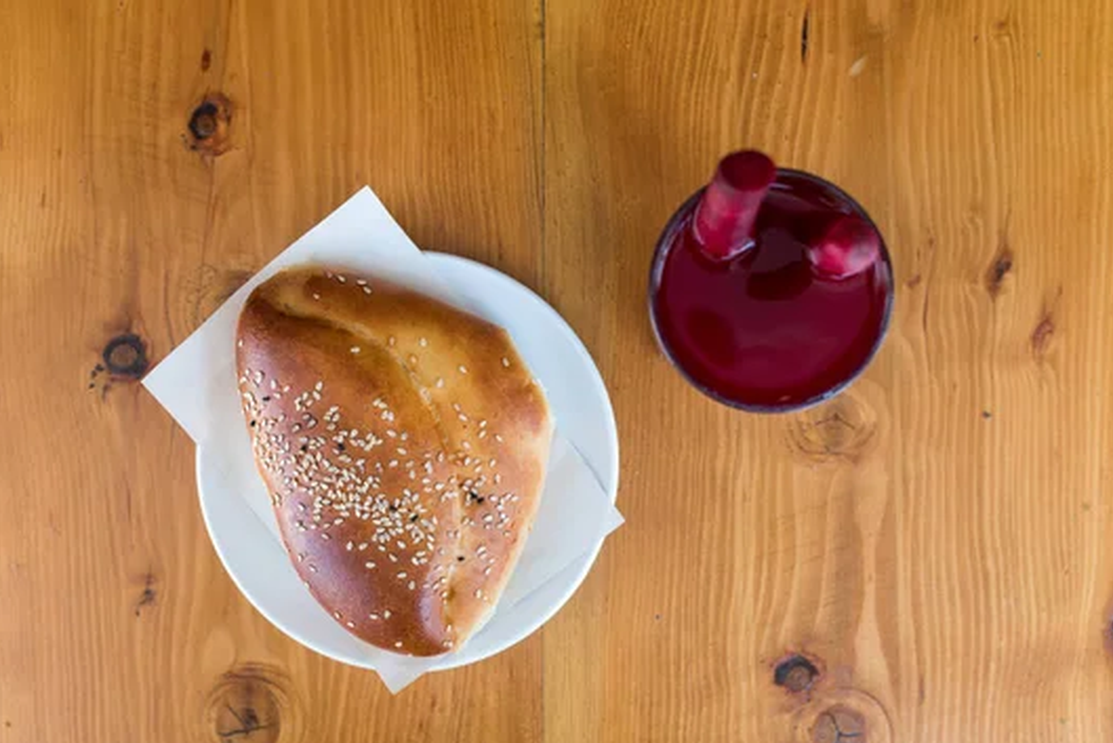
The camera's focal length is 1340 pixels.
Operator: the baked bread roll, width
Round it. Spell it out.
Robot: four inches
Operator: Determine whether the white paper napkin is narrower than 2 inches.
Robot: nope
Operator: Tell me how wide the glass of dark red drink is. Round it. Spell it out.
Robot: three inches
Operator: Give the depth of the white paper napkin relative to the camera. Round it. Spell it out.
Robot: twenty inches
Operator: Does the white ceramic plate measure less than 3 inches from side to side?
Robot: nope
